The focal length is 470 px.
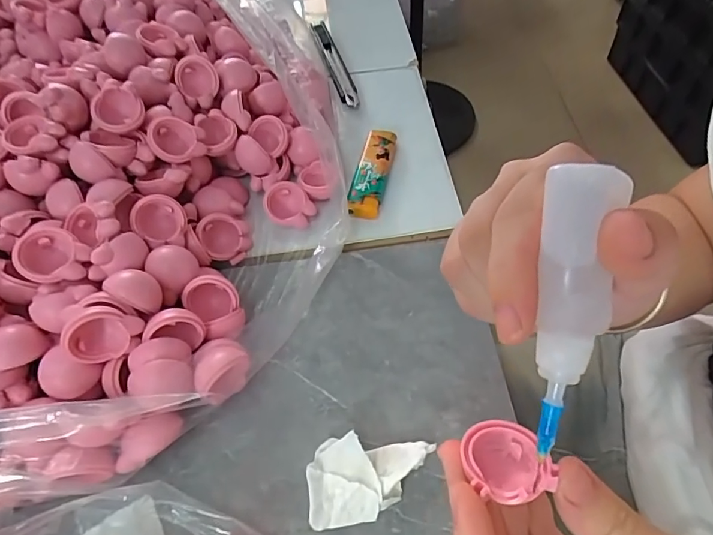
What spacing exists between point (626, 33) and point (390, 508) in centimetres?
184.7

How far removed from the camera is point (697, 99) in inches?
51.34

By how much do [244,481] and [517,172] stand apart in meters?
0.194

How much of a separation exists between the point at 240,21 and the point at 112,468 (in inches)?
12.37

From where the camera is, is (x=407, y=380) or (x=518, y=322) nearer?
(x=518, y=322)

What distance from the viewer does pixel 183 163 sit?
0.304m

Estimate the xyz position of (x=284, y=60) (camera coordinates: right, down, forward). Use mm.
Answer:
(-55, -159, 366)

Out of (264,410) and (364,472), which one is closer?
(364,472)

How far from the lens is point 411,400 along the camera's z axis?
252mm

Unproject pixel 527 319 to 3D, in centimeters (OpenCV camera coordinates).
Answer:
(5.0, 1.5, 13.5)

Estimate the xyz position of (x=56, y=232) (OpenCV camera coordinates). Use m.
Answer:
(-0.156, -0.018, 0.255)

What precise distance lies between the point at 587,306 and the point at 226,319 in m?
0.189

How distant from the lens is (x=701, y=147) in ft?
4.516

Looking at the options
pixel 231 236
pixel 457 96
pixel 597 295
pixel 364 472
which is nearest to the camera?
pixel 597 295

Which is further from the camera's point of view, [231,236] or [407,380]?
[231,236]

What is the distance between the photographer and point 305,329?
0.281 meters

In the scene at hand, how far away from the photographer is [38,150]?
0.287m

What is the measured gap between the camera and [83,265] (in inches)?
9.99

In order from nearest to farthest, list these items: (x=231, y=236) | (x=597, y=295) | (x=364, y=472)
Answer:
(x=597, y=295), (x=364, y=472), (x=231, y=236)

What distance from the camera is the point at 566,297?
13.5 centimetres

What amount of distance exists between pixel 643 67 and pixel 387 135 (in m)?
1.526

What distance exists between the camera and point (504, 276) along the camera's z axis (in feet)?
0.459

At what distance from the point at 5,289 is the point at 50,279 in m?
0.031
